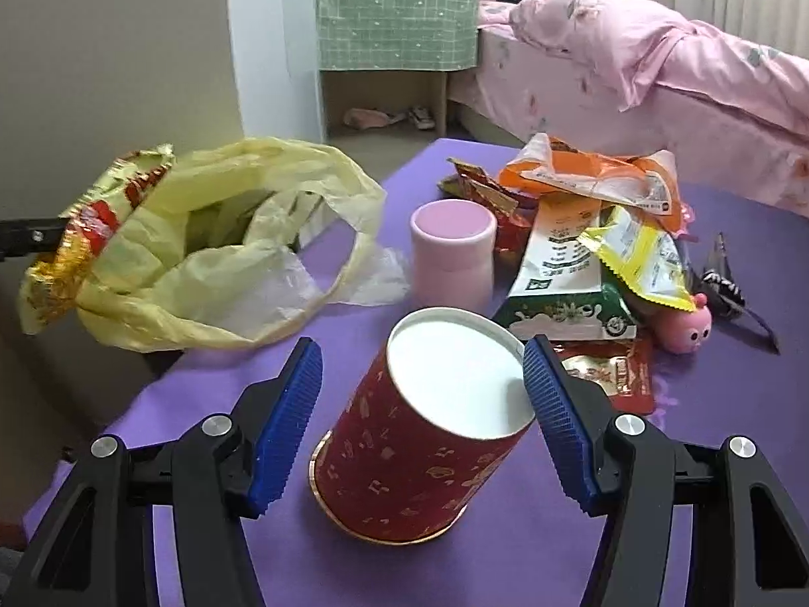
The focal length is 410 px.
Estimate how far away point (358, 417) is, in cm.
11.6
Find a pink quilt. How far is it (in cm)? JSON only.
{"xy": [762, 124], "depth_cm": 43.9}
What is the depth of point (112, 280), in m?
0.272
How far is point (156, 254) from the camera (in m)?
0.318
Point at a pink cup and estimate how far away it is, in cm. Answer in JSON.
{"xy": [453, 235], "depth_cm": 22.3}
